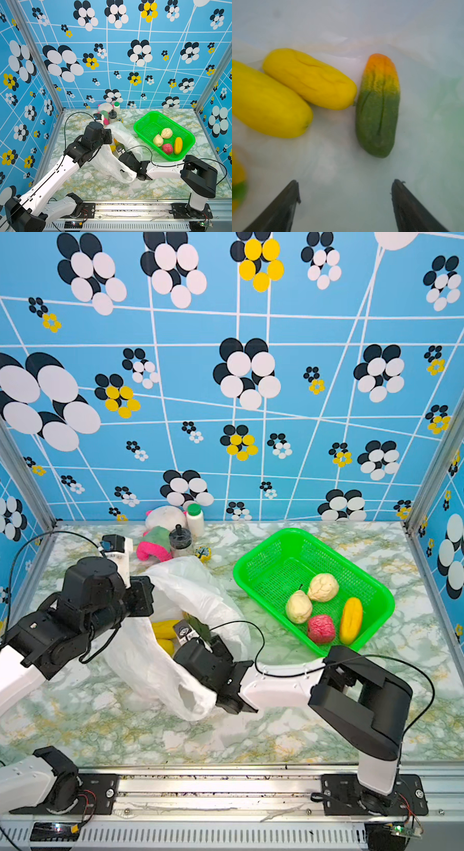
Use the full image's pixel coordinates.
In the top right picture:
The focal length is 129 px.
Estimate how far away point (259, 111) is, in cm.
12.0
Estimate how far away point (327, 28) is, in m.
0.251
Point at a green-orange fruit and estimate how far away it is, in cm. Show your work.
Location: (377, 108)
Edges: (371, 155), (383, 55)
Size in pixels = √((383 - 371)² + (155 - 55)²) = 101 px
True size ≈ 13.3 cm
Depth = focal length · true size / size in pixels = 129 · 13.3 / 101 = 17.0 cm
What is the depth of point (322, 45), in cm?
22.8
